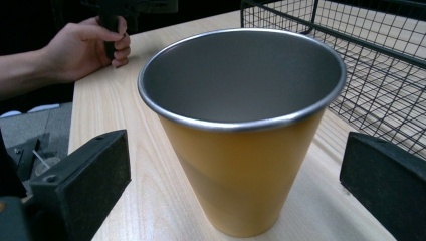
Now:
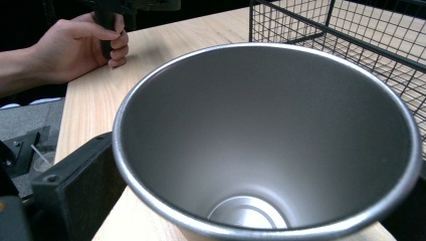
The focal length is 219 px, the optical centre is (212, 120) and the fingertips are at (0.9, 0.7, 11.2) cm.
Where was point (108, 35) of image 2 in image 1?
[112, 37]
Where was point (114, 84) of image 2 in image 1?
[118, 82]
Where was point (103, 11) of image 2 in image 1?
[108, 14]
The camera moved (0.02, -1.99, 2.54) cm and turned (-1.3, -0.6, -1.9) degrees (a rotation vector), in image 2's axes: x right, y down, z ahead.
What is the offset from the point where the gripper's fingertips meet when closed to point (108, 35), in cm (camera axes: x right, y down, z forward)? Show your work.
Same point in image 1: (112, 37)
Lens distortion: small
With the camera's turn undone = (112, 37) rotated by (1.3, 0.6, 1.9) degrees = (117, 28)
Parallax in x = 117 - 108 = 9 px, too small to triangulate
Depth by eye: about 28.7 cm
Right of the camera: about -13.8 cm
Down from the camera: about -11.2 cm
From the fingertips = (right, down, depth) - fingertips = (-13.8, -11.2, 28.7) - (0.9, 0.7, 11.2) = (-14.7, -11.9, 17.5) cm
Would the fingertips close on that exact spot? no
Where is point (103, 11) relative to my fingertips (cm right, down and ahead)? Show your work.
Same point in image 1: (108, 14)
Lens distortion: small, but there's too little parallax to triangulate reliably
Depth by eye: about 27.9 cm
Right of the camera: about -14.0 cm
Down from the camera: about -14.0 cm
From the fingertips = (right, down, depth) - fingertips = (-14.0, -14.0, 27.9) - (0.9, 0.7, 11.2) = (-14.9, -14.7, 16.7) cm
Would the fingertips close on that exact spot? no
